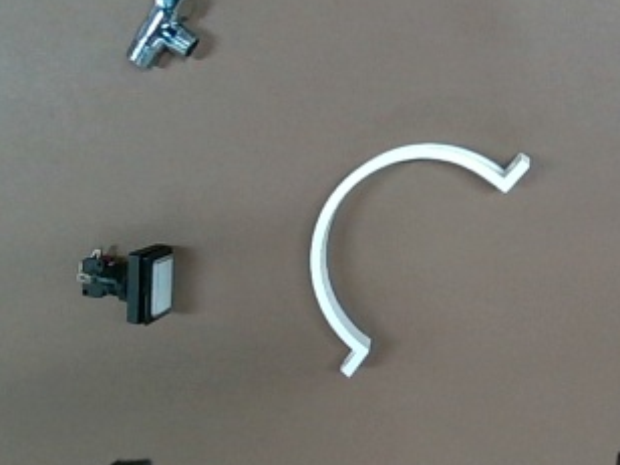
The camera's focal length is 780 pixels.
Input: What is the distance between the camera and the spot at (x=574, y=355)? No need to be exact. Reply in plain English.
Output: Maybe 551 mm.
Input: what depth is the spot at (x=470, y=298) at
No need to be exact. Reply in plain English.
Output: The spot at (x=470, y=298) sits about 556 mm away.
Input: The spot at (x=397, y=43) is how far from the camera? No need to be exact. Reply in plain English.
Output: The depth is 528 mm.
